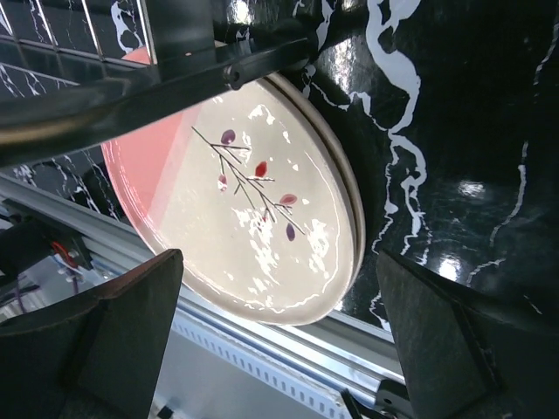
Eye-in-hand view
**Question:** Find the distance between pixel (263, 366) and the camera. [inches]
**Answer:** That's 14.6 inches.

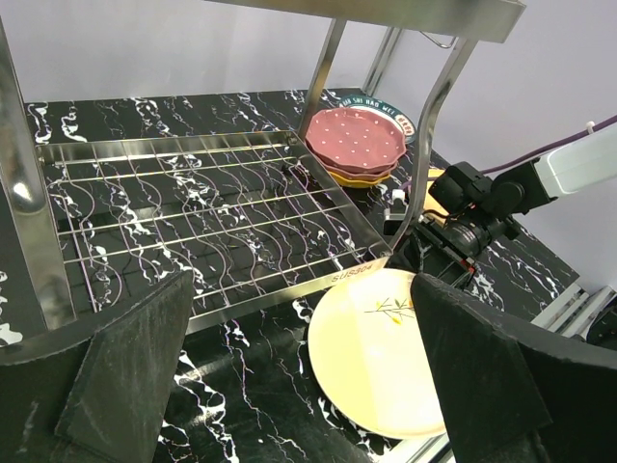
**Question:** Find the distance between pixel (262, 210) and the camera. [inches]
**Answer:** That's 23.2 inches.

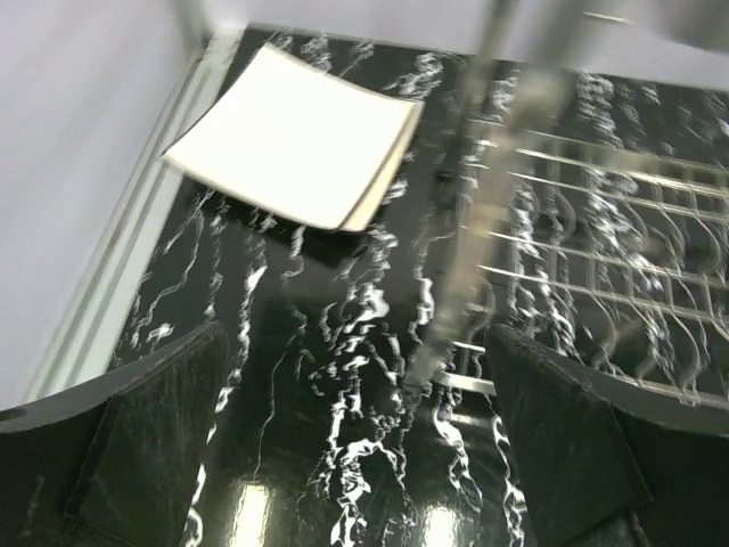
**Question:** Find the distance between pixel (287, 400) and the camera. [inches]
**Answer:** That's 15.8 inches.

